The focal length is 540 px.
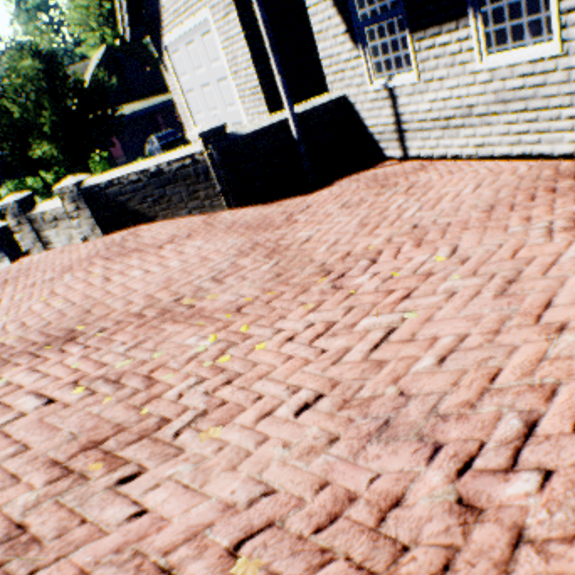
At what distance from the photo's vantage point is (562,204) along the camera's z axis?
181 inches

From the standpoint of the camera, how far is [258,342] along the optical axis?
385cm

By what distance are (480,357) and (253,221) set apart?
4559mm

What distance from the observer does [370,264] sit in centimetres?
460

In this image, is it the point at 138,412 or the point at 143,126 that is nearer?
the point at 138,412

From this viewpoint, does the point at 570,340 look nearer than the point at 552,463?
No

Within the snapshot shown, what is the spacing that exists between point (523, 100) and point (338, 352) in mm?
3987

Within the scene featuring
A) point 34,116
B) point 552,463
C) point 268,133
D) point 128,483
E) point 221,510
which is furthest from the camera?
point 34,116

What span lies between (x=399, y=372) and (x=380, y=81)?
5.68m

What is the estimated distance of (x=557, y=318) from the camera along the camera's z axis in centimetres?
304

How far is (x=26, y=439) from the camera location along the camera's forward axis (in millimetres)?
3428

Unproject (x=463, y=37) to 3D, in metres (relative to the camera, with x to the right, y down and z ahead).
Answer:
(1.94, -2.71, 6.14)

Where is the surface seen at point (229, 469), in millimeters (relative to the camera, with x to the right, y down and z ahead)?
(-287, 920, 2620)

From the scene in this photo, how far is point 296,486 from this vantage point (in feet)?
7.83

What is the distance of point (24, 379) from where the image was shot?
14.1 ft

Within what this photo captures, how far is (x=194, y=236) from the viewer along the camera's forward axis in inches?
274

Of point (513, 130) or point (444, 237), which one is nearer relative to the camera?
point (444, 237)

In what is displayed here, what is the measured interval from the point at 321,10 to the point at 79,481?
290 inches

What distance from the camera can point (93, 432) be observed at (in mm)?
3284

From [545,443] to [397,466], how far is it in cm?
64

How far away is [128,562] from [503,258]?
3185 mm

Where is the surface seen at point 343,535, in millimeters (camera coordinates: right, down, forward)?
(227, 1001, 2066)

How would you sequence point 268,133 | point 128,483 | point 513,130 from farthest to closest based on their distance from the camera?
point 268,133 → point 513,130 → point 128,483
